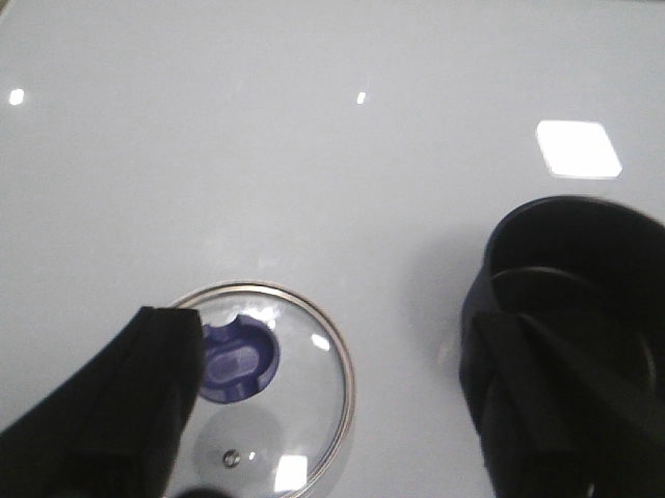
How distant is the spot at 563,114 from the spot at 346,338 in cm? Answer: 39.8
How distant is the spot at 507,338 from the spot at 139,116 in cm? Answer: 52.9
How distant is the spot at 231,475 from the spot at 65,137 in cm? Answer: 37.2
